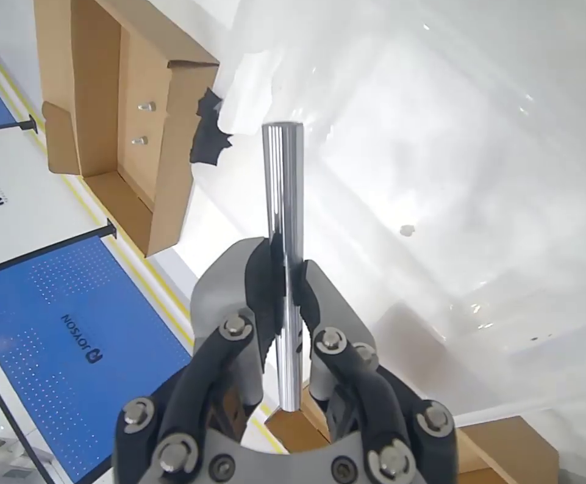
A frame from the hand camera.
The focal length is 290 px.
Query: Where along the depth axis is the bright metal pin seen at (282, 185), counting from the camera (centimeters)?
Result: It's roughly 11.6 cm from the lens.
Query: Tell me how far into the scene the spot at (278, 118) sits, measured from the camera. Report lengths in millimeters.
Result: 289 mm or so.
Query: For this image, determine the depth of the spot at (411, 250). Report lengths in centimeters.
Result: 26.6 cm, roughly.
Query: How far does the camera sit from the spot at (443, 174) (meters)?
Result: I'd say 0.233 m.
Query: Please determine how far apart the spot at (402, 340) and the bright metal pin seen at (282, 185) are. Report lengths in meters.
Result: About 0.258 m.
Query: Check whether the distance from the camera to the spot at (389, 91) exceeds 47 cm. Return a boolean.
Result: False
